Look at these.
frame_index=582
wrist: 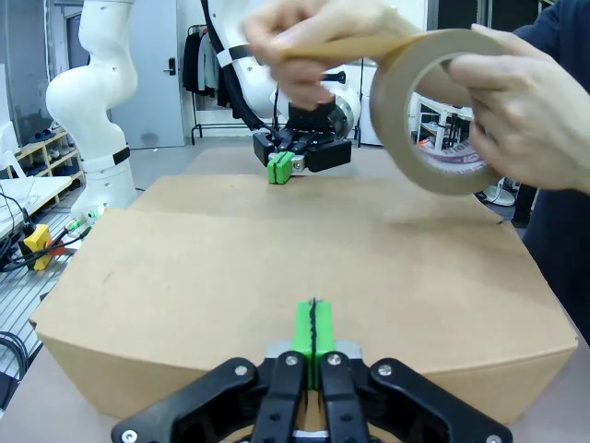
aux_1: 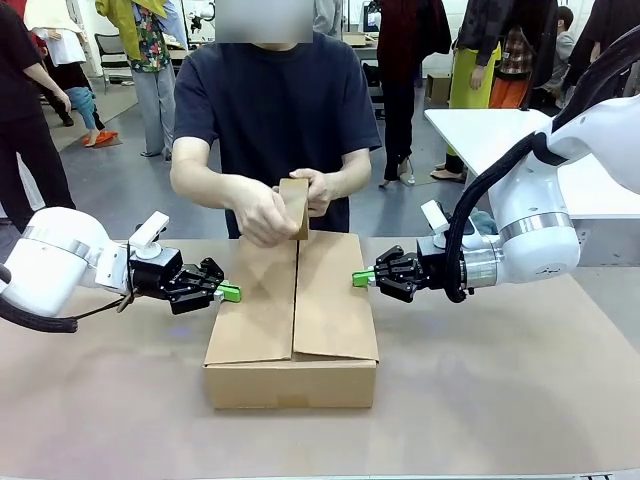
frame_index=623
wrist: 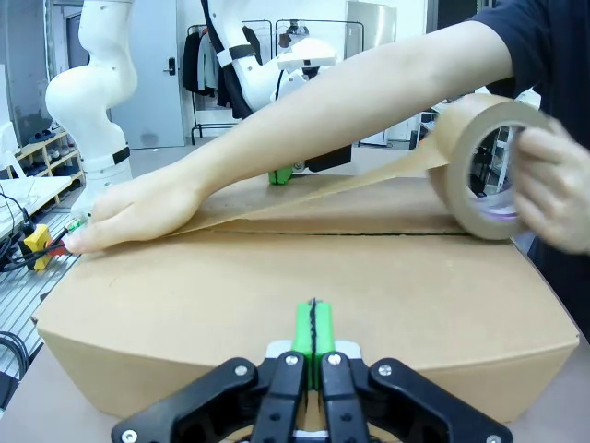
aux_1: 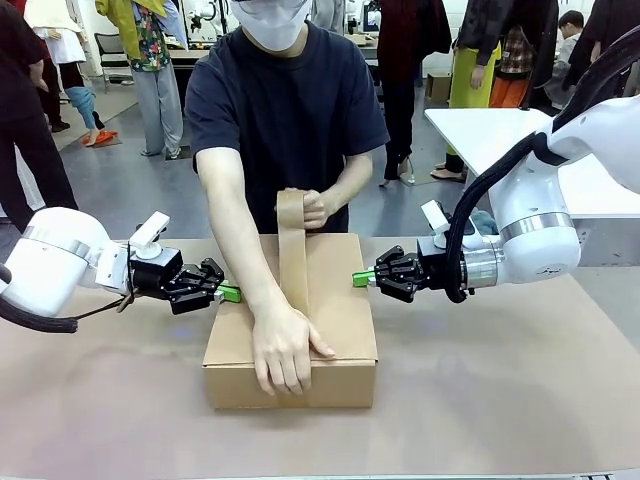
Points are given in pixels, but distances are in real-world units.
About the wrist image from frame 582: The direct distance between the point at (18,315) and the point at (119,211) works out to eighteen inches.
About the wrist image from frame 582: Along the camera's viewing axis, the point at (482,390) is six inches out.
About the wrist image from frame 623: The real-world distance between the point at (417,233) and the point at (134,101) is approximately one hundred sixty-one inches.
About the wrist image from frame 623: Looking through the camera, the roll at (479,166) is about one hundred one inches away.
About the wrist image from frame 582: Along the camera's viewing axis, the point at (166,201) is twelve inches out.
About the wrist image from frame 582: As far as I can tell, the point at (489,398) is six inches from the camera.
